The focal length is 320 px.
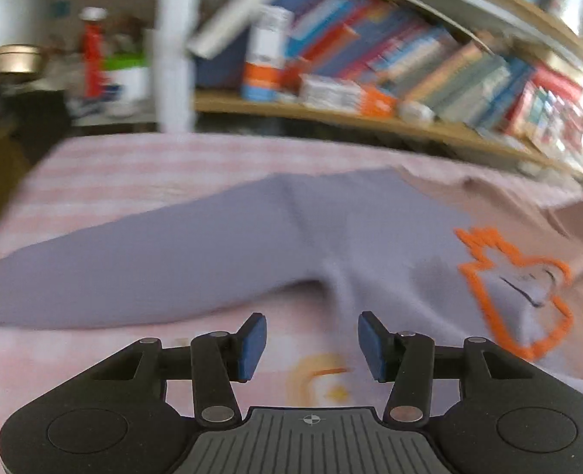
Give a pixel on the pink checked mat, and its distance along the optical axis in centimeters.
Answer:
(119, 168), 34.2 centimeters

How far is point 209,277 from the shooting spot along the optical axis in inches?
9.11

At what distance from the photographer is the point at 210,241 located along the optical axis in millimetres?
255

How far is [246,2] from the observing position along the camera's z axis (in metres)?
0.329

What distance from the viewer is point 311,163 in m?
0.398

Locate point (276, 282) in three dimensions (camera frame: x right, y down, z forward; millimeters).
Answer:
(-11, 32, 228)

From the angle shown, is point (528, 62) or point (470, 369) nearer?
point (470, 369)

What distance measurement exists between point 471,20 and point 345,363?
29.97 inches

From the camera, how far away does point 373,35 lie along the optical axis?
43.2 centimetres

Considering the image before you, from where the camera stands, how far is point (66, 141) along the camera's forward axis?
391mm

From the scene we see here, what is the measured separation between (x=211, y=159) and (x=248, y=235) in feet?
0.533

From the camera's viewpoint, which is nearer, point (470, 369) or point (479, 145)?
point (470, 369)

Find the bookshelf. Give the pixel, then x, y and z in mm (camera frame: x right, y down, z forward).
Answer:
[355,86], at (95, -229, 446)

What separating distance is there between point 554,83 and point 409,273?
0.664 meters

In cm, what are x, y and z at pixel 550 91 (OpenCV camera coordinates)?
(58.3, -34.0, 49.9)

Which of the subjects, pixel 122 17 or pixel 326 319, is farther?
pixel 122 17

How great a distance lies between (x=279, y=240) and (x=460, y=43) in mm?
506

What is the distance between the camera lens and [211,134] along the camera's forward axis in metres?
0.433

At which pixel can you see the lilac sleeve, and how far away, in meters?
[140, 264], 0.235 meters

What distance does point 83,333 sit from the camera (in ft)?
0.595
